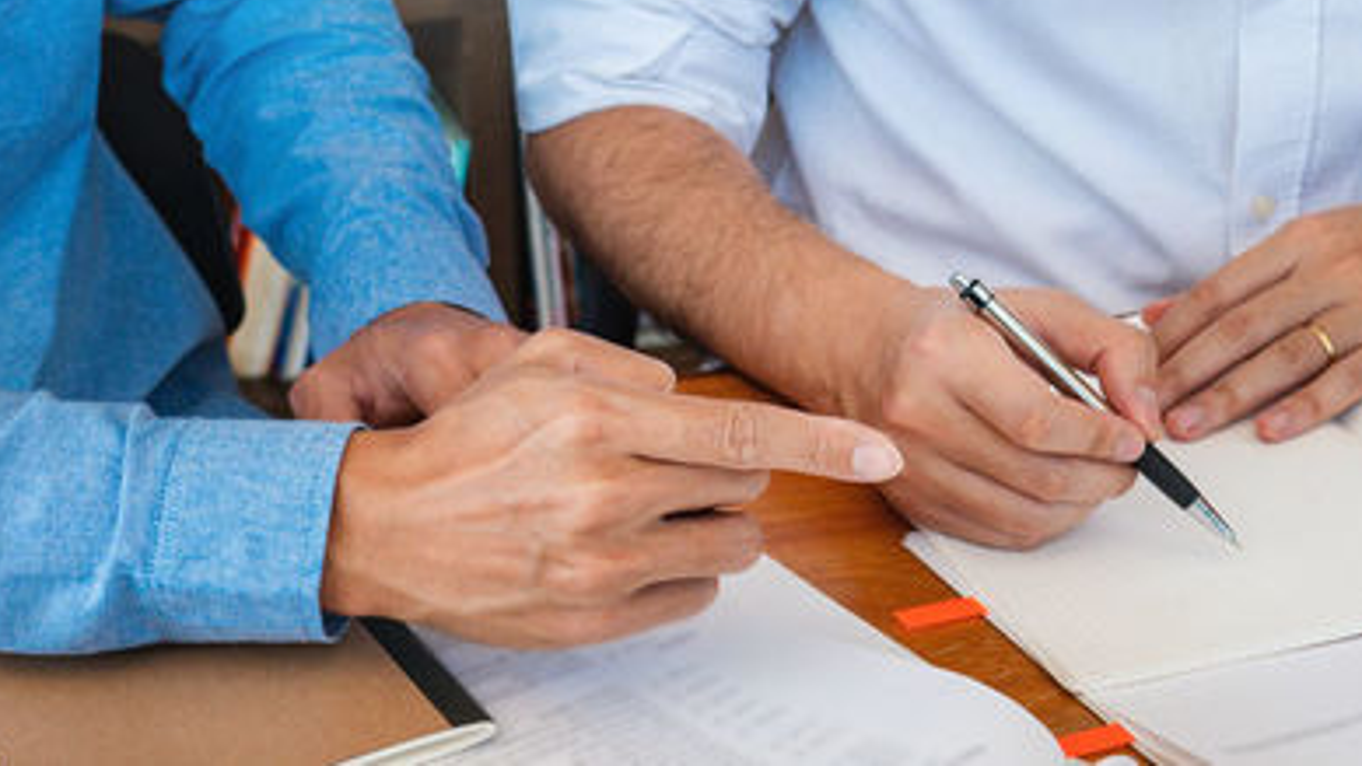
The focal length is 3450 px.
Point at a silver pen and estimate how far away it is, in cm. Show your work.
Location: (1090, 400)
Edge pixels: (954, 274), (1241, 547)
Size in pixels = √((1241 - 954)² + (547 - 274)²) = 396 px
Actual size ≈ 13.4 cm
Depth = focal length × actual size / size in pixels = 3450 × 13.4 / 396 = 116.7 cm
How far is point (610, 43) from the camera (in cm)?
150.0
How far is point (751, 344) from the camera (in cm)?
133.8
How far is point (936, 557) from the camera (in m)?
1.17
